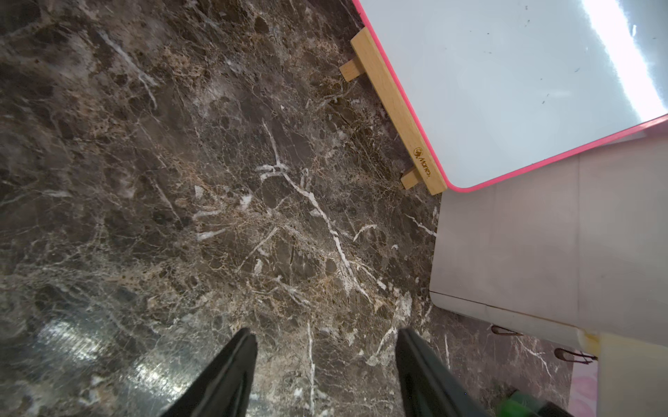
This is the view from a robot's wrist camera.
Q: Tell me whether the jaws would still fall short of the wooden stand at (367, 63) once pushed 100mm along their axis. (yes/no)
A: yes
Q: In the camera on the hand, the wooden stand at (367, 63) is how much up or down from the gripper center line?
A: Should be 105mm up.
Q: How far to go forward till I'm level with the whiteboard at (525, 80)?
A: 185mm along the approach axis.
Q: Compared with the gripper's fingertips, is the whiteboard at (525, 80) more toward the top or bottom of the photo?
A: The whiteboard at (525, 80) is closer to the top edge than the gripper's fingertips.
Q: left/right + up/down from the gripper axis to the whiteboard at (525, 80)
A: It's 189mm to the right and 89mm up in the gripper's frame.
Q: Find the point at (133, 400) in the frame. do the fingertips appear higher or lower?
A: The fingertips are higher in the frame.
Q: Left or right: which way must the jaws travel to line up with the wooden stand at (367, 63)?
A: That's right.
